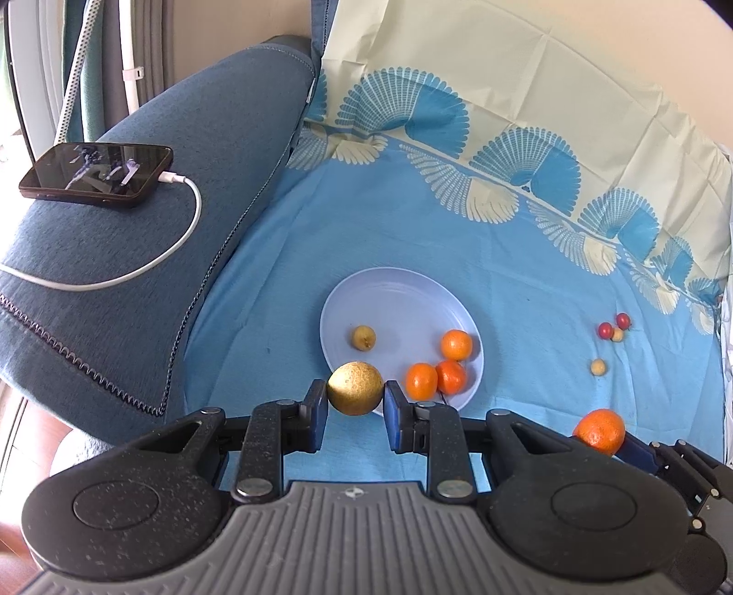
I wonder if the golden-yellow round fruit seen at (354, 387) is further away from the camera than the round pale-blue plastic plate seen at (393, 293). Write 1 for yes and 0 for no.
0
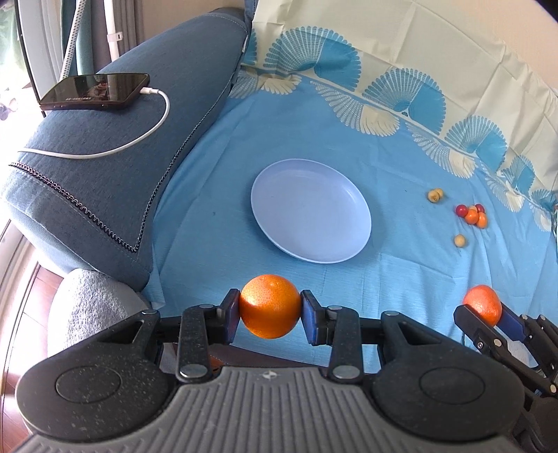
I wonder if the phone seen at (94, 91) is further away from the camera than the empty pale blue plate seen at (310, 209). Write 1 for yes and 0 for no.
0
